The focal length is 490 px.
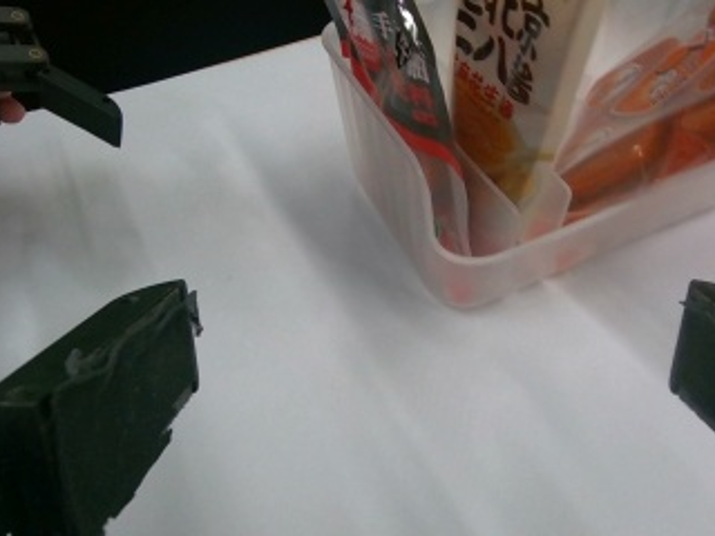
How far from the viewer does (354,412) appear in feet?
0.705

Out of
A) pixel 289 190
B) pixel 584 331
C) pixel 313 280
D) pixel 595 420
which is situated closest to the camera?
pixel 595 420

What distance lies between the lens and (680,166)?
0.645 feet

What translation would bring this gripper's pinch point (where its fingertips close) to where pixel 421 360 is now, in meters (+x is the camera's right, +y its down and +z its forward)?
(0.014, 0.035, 0.115)

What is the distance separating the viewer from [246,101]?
36.4cm

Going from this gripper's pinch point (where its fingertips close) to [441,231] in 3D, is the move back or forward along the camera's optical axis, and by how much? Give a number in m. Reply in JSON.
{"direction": "forward", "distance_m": 0.099}

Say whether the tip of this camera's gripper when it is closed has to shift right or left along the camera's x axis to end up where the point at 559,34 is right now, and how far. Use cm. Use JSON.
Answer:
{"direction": "right", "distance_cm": 4.9}

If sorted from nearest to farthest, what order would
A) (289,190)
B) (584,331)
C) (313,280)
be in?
(584,331) < (313,280) < (289,190)

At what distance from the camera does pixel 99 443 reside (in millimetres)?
62

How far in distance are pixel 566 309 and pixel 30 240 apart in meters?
0.301

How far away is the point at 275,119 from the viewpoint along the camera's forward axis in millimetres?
347

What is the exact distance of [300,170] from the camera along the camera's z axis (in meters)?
0.312

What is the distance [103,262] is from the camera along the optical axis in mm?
277

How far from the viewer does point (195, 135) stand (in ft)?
1.121

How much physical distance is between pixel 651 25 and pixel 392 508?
333 mm

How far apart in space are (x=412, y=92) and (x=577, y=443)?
0.158 metres

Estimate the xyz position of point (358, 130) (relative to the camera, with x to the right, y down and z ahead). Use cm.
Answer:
(0.1, -7.0, 24.9)

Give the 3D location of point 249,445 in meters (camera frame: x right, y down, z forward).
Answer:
(-0.046, 0.076, 0.210)

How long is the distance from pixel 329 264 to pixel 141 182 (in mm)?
142

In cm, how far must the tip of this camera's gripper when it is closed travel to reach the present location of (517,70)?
11.4

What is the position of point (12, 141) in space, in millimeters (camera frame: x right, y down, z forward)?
(-238, -87, 349)

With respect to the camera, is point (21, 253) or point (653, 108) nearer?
point (653, 108)

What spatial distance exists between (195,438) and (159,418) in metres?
0.153

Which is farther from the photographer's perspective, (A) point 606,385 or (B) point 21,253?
(B) point 21,253

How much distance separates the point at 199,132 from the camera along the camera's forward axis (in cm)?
34.4

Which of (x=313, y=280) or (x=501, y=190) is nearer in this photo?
(x=501, y=190)

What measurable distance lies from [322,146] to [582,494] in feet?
0.812
